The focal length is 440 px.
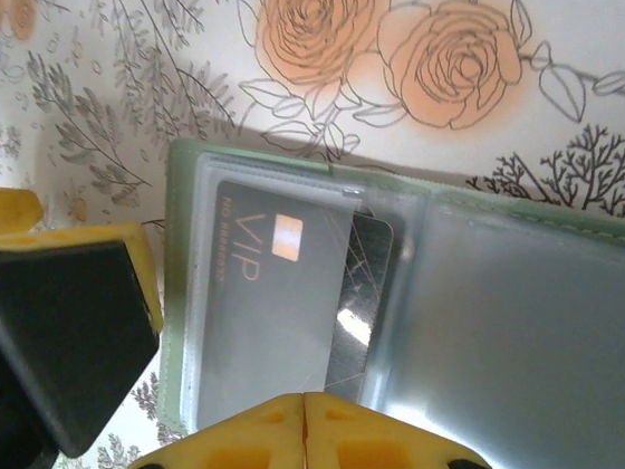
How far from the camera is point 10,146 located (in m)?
0.229

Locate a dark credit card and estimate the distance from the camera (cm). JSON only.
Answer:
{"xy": [275, 303], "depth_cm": 12.6}

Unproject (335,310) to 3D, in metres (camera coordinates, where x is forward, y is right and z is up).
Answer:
(0.114, 0.006, -0.020)

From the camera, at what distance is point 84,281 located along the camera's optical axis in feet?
0.347

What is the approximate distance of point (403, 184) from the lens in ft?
0.337

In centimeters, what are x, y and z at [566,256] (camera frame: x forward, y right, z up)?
(8.5, 4.9, -0.4)

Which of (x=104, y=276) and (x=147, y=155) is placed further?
(x=147, y=155)

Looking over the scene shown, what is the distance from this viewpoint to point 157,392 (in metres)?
0.170

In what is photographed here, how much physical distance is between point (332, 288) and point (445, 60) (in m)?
0.060

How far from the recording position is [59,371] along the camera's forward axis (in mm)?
102

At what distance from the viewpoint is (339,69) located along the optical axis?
0.366 feet

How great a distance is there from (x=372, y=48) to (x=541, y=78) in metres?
0.039

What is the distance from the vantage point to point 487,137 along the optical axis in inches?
3.66

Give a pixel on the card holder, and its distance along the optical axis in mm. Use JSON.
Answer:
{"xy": [519, 336], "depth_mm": 90}

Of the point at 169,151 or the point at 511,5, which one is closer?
the point at 511,5

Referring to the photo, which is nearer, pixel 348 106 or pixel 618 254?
pixel 618 254

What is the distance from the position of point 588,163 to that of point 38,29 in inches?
9.01

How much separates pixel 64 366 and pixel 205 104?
87 mm

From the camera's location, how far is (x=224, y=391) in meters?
0.144
